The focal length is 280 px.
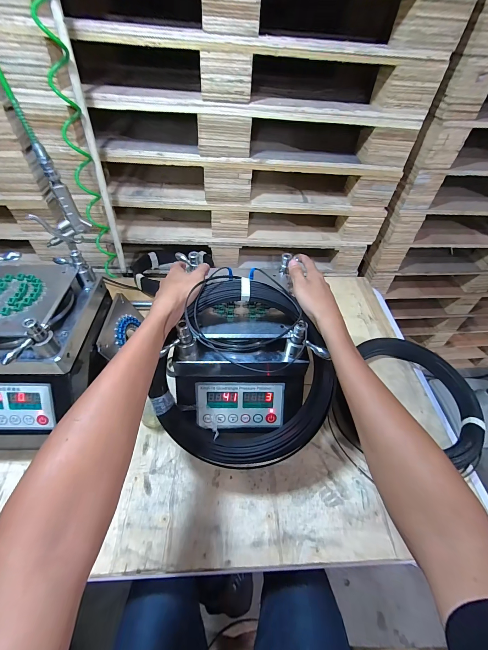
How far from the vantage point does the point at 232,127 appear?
734mm

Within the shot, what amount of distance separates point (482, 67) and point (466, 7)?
13.2 centimetres

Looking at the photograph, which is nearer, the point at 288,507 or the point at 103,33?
the point at 288,507

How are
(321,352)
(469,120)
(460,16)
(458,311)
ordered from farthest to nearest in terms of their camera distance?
(458,311)
(469,120)
(460,16)
(321,352)

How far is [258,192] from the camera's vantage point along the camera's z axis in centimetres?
93.4

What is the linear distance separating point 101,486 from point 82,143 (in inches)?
34.48

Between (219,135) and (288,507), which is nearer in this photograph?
(288,507)

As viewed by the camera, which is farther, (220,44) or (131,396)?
(220,44)

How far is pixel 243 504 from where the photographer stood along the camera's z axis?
0.522 meters

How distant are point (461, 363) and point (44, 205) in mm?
2334

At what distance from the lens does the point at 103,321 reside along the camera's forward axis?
1.935ft

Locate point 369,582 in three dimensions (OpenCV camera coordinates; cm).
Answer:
(44.8, 92.2, 101.3)

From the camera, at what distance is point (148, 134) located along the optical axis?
2.938 feet

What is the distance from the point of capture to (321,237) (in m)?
0.997

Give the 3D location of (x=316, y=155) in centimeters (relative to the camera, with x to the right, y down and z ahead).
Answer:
(21.5, -50.0, 83.3)

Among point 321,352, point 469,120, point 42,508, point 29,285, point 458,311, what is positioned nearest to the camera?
point 42,508

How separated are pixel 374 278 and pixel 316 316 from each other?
0.833 m

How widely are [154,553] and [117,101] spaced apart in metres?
0.978

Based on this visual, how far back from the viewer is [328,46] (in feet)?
2.043

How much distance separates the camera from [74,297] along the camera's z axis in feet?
1.725

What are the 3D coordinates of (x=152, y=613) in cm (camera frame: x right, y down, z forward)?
(-15.2, 47.9, 46.9)

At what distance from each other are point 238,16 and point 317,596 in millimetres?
1147

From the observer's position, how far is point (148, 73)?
89.4 cm
